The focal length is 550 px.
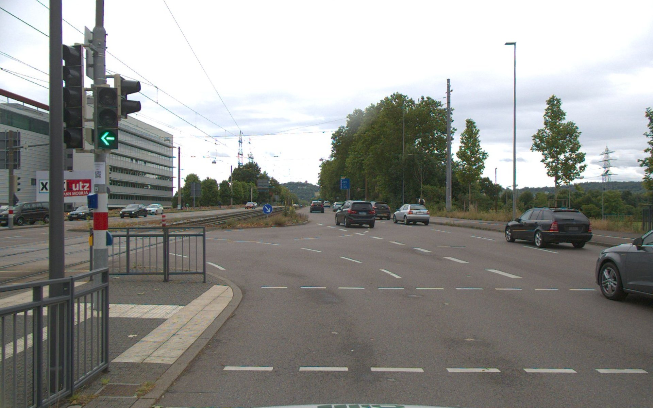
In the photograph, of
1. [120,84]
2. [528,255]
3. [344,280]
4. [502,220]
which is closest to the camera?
[120,84]

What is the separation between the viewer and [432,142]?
6809 centimetres

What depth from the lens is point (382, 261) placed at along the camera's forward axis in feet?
49.1

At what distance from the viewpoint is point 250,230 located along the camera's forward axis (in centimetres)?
2906

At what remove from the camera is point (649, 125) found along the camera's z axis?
25.2 meters

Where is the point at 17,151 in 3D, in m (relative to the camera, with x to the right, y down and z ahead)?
(-21.27, -3.17, 37.14)

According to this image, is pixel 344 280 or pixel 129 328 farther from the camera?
pixel 344 280

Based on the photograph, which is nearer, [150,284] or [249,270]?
[150,284]

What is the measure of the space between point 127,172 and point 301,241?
1448 cm

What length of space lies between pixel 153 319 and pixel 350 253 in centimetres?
1021

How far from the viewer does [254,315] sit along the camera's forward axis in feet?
25.3

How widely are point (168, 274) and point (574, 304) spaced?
720 cm

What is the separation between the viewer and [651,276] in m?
8.35

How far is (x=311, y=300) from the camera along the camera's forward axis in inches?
352

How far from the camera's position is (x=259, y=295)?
9.57 metres

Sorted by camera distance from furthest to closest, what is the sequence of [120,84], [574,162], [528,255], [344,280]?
1. [574,162]
2. [528,255]
3. [344,280]
4. [120,84]

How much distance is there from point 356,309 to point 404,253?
957cm

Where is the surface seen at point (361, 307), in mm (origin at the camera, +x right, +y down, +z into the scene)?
(447, 1550, 8335)

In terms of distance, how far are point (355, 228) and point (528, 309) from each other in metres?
23.8

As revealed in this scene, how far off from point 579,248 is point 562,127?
18621 millimetres

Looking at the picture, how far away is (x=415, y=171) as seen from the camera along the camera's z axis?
62312 millimetres

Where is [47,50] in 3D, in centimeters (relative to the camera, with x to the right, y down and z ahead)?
(-220, -111, 426)

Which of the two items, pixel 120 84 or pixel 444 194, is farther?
pixel 444 194
